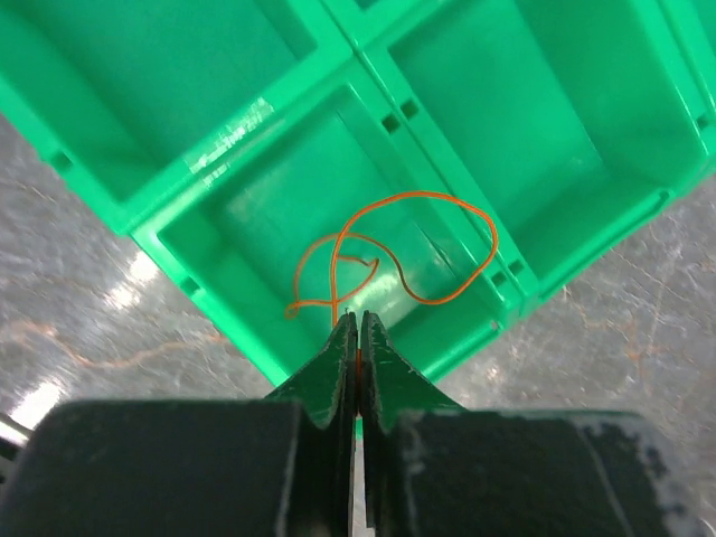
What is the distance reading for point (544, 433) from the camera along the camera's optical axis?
0.106 feet

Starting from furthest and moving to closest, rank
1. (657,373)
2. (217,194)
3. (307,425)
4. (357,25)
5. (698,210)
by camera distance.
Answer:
(657,373)
(698,210)
(217,194)
(357,25)
(307,425)

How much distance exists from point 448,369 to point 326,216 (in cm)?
11.7

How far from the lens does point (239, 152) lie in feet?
0.58

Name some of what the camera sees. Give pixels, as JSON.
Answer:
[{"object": "thin orange wire", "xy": [417, 200]}]

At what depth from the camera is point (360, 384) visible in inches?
3.51

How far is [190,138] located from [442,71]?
0.491 ft

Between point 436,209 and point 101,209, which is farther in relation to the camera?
point 436,209

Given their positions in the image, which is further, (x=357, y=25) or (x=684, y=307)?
(x=684, y=307)

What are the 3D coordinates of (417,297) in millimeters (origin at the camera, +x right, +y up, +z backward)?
(35, -18, -288)

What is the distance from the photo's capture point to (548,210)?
0.28 meters

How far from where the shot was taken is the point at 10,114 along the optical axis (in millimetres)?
160

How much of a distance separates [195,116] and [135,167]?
4.9cm

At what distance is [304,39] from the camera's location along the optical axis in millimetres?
185

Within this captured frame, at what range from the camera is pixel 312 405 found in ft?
0.25

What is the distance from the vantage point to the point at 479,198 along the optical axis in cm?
19.7

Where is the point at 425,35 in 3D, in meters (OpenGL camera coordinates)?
(0.035, 0.134, -0.248)

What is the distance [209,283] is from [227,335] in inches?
0.96
